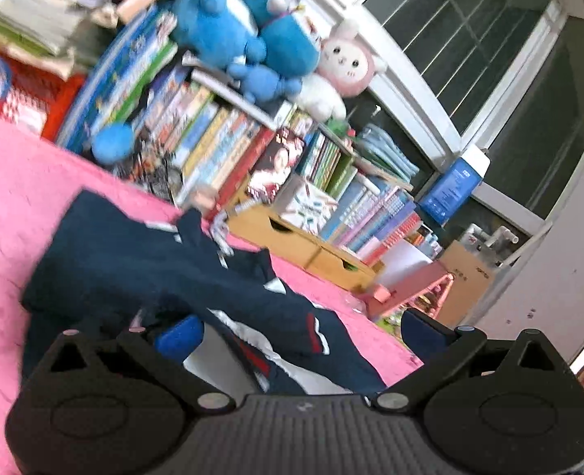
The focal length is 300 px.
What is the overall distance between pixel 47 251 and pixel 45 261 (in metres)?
0.014

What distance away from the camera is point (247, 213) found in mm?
606

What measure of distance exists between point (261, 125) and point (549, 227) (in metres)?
0.839

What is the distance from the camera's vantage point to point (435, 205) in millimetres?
825

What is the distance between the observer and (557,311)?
56.0cm

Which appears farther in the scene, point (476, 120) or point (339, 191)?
point (476, 120)

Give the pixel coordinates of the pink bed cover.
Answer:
(20, 186)

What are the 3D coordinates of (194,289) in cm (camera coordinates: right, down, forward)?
(-11.3, 6.0, 33.7)

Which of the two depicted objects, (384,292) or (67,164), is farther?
(384,292)

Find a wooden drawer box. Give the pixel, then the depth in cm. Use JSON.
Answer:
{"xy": [305, 242], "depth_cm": 70.3}

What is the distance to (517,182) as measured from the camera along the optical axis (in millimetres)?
1185

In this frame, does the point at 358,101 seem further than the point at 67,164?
Yes

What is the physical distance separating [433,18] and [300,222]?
33.83 inches

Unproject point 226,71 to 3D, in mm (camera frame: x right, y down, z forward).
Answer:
(-125, -307, 496)

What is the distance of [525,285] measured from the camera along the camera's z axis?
0.662 m

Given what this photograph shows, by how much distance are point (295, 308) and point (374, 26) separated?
70.6 centimetres

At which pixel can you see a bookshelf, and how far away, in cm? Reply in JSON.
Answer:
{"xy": [223, 136], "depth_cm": 55.6}

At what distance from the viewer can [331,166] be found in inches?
28.07

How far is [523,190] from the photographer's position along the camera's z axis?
1242 millimetres

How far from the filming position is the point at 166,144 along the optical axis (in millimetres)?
514
